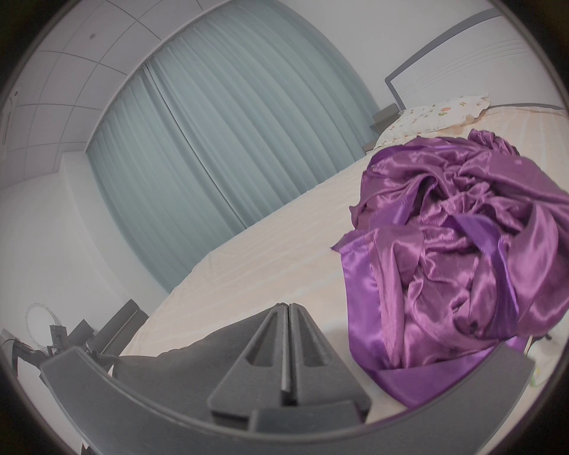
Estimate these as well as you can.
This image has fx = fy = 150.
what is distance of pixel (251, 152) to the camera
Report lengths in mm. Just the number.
1249
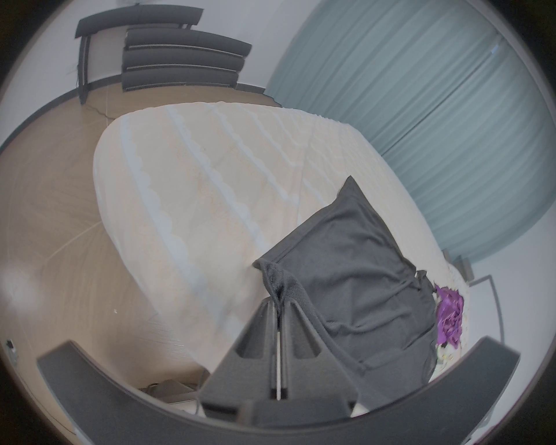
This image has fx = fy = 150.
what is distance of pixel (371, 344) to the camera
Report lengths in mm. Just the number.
146
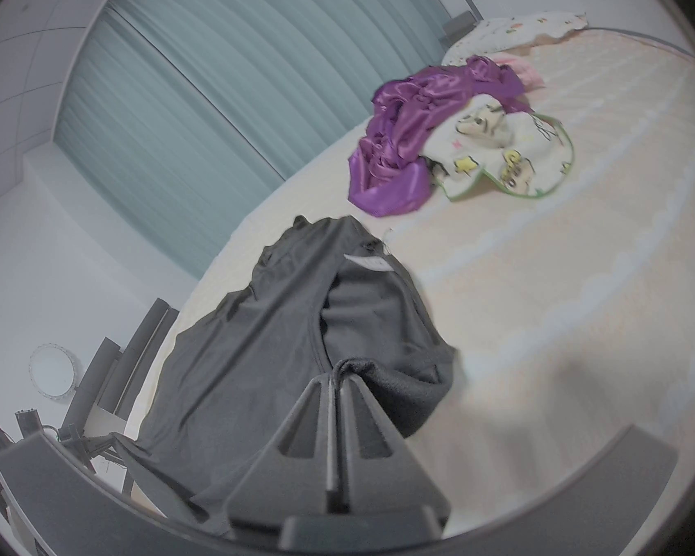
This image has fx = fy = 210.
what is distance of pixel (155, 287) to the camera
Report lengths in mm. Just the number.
1711
